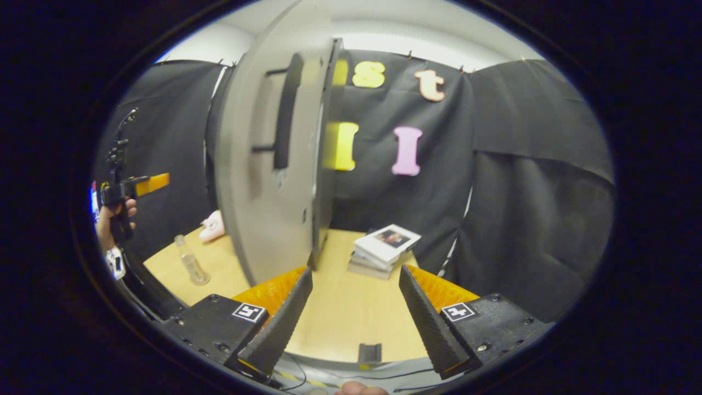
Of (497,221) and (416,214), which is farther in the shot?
(416,214)

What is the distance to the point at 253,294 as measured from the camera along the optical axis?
89 mm

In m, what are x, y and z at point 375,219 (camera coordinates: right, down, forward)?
(0.134, 0.112, 0.970)

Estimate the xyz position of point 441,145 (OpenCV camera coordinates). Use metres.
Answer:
(0.515, -0.373, 0.870)

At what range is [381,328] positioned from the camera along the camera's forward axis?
0.366m

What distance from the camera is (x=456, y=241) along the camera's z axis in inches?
38.95

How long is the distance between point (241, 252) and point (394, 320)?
0.484 meters

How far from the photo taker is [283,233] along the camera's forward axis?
10.86 inches

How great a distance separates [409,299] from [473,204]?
1005 millimetres

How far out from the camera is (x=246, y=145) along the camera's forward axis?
0.438ft

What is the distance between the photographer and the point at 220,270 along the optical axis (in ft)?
1.559

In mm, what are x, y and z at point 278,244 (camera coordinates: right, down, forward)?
(-115, 76, 250)

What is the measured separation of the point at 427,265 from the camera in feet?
3.520

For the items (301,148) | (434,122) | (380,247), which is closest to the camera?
(301,148)

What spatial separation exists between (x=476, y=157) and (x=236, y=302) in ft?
3.778

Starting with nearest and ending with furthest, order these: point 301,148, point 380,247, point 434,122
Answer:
point 301,148, point 380,247, point 434,122

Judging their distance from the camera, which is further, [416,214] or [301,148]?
[416,214]

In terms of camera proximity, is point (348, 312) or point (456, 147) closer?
point (348, 312)

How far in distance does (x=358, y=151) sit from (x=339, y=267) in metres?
0.649

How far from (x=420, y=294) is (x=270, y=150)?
7.20 inches

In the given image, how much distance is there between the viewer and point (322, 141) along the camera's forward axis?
0.451m

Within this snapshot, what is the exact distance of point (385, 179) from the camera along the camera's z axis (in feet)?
3.037

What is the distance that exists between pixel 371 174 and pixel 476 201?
64.5cm
